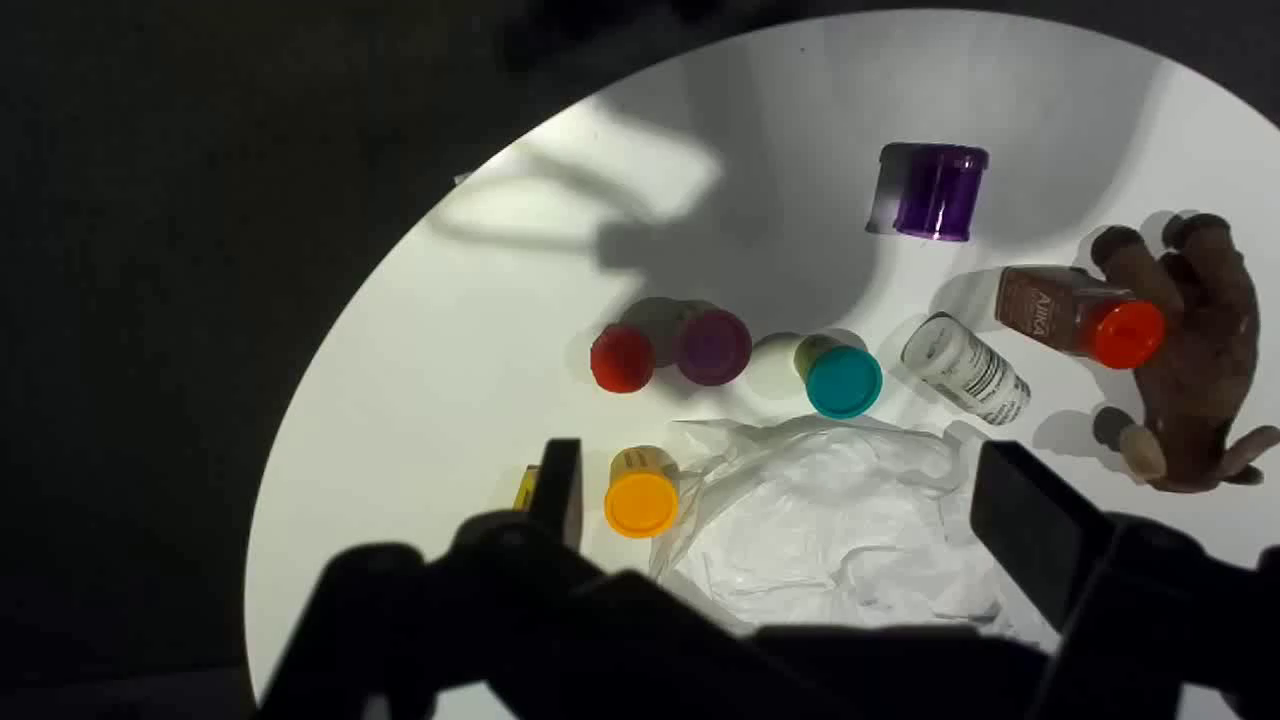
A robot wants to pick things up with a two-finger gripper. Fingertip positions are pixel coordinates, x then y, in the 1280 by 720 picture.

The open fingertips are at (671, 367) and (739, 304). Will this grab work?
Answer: Yes

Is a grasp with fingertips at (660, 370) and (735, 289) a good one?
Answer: Yes

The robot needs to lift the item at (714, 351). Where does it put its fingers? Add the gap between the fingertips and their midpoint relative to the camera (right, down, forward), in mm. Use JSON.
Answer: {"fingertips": [[661, 363], [750, 309]], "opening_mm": 71, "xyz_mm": [43, -19, 501]}

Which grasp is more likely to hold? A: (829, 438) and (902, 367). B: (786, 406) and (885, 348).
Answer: B

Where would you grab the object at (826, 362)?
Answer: [[796, 406], [869, 335]]

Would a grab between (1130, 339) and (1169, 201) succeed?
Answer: No

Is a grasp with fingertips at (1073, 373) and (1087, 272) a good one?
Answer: Yes

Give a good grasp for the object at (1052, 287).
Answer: [[1081, 379], [1107, 262]]

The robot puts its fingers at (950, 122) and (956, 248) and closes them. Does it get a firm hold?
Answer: Yes

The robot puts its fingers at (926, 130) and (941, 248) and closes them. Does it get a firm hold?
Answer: Yes

